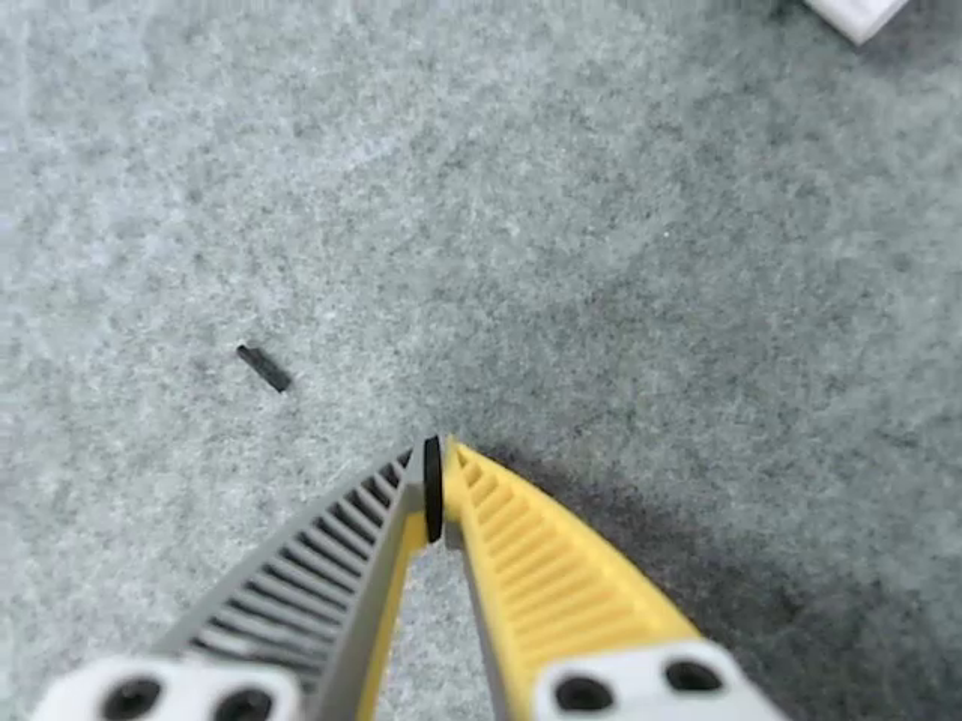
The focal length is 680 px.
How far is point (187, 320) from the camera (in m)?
0.15
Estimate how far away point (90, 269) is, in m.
0.15
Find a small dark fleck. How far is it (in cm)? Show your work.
Pixel: (263, 368)
Opposite edges: (242, 343), (287, 388)
Size in the image = sqrt((287 - 242)^2 + (388 - 343)^2) = 64 px
True size: about 1.4 cm
Distance from the camera = focal length * true size / size in the image = 680 * 1.4 / 64 = 14.9 cm
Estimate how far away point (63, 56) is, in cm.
15.7
